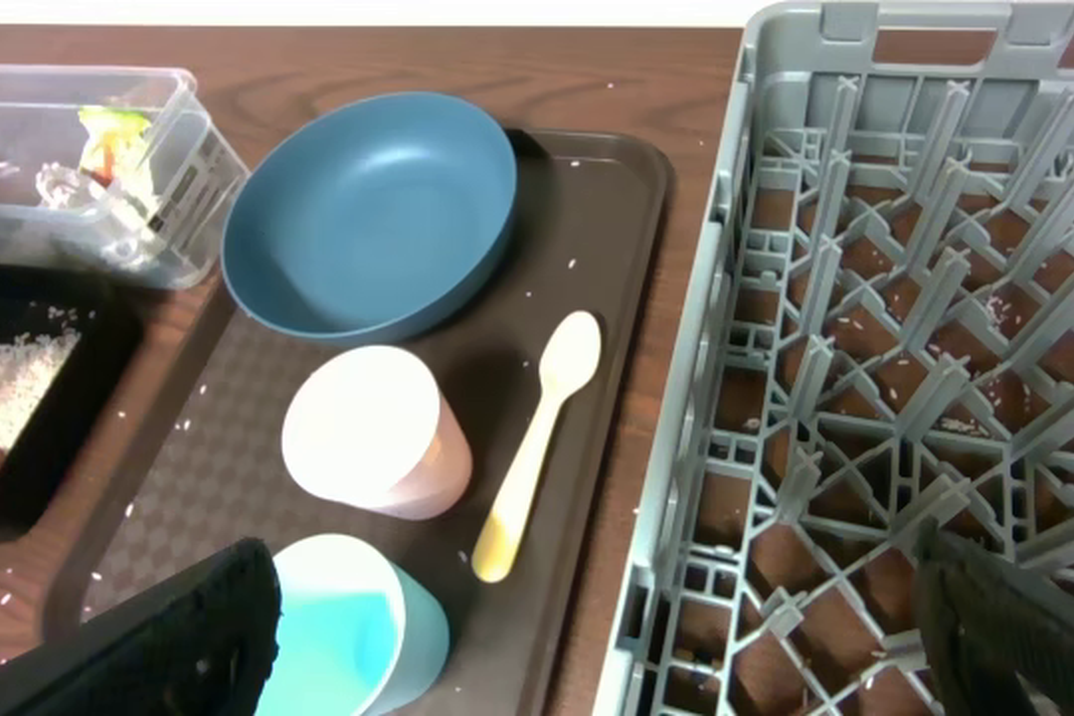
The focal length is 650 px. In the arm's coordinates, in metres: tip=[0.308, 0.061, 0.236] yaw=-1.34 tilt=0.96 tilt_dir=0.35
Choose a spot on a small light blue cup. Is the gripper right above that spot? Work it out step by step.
Small light blue cup: at (360, 637)
Where the gripper would land: (675, 682)
Gap right in the picture ≈ -0.159 m
Gap up in the picture ≈ 0.022 m
Picture right, in the arm's axes = (cos(yaw), sin(yaw)) = (cos(-1.34), sin(-1.34)) = (0.229, -0.973)
Picture up, in the arm's axes = (-sin(yaw), cos(yaw)) = (0.973, 0.229)
Move = gap right × picture right + gap up × picture up = -0.159 × (0.229, -0.973) + 0.022 × (0.973, 0.229) = (-0.015, 0.160) m
Goal = tip + move = (0.308, 0.061) + (-0.015, 0.160) = (0.293, 0.221) m
Length of the move = √((-0.015)² + 0.160²) = 0.161 m
Lined up (within 0.02 m)? 0.161 ≥ 0.02, so no
